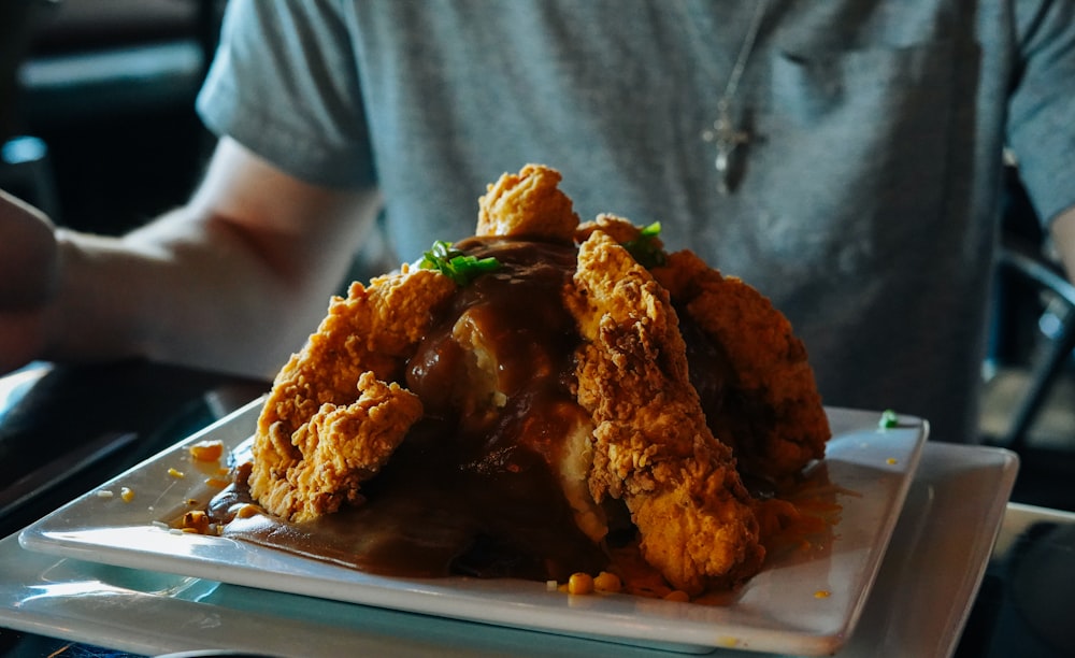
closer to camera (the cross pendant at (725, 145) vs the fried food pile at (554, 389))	the fried food pile
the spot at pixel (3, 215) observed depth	753 millimeters
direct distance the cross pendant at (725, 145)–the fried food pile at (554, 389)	390 millimeters
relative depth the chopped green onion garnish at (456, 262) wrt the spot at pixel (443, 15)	-399 millimeters
